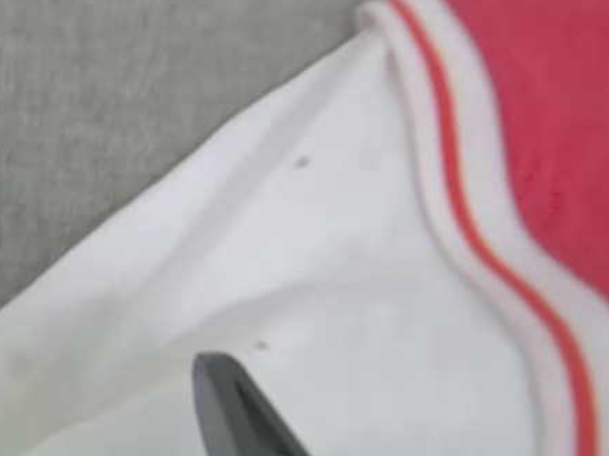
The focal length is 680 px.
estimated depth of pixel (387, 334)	139 millimeters
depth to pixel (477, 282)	152 millimeters
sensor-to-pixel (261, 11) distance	160 millimeters
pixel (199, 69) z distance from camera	150 millimeters
